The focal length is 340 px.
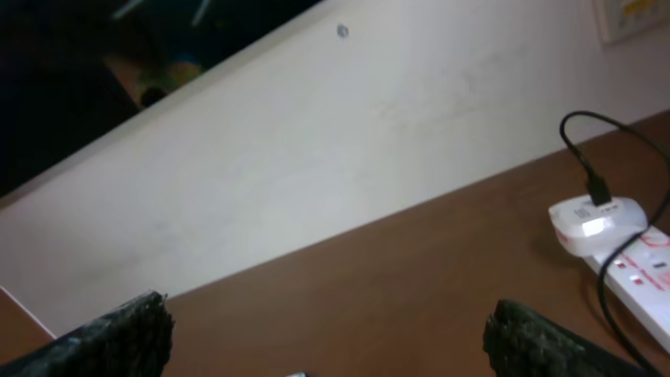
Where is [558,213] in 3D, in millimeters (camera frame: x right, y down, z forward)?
(239, 27, 356)

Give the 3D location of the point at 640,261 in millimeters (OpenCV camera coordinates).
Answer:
(269, 65, 294)

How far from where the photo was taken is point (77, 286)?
0.840 metres

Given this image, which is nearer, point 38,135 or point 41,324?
point 38,135

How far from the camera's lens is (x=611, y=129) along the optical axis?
1.800 feet

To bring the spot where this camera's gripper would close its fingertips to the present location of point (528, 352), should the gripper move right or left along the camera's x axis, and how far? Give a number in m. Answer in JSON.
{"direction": "right", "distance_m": 0.045}

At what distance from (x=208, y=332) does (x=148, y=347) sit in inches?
22.40

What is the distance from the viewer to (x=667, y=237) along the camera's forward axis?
0.309 meters

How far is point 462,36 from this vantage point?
0.526 m

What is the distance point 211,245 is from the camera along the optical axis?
740 millimetres

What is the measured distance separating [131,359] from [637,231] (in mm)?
401

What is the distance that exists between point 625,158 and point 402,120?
0.320 meters

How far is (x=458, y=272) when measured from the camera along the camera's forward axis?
429 millimetres

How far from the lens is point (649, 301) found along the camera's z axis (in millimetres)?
262

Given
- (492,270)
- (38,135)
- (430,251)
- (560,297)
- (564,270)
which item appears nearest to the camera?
(560,297)

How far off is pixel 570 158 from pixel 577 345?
0.580m

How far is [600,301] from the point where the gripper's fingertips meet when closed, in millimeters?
316

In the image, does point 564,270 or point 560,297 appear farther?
point 564,270

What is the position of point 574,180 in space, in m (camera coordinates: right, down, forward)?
(0.346, -0.009, 0.482)

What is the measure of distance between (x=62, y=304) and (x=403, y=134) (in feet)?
3.135

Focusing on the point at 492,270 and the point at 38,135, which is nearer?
the point at 492,270

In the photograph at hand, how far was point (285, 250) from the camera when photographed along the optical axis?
2.366 ft

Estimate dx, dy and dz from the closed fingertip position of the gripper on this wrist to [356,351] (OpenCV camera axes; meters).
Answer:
(0.029, 0.156, 0.298)

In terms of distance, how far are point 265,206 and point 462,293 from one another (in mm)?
417

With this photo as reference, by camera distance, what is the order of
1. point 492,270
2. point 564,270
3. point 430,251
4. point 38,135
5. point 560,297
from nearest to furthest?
point 560,297 < point 564,270 < point 492,270 < point 430,251 < point 38,135

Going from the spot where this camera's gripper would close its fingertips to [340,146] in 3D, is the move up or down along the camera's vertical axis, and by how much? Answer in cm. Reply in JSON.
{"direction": "up", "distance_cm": 10.9}

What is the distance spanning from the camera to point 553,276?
35.5 cm
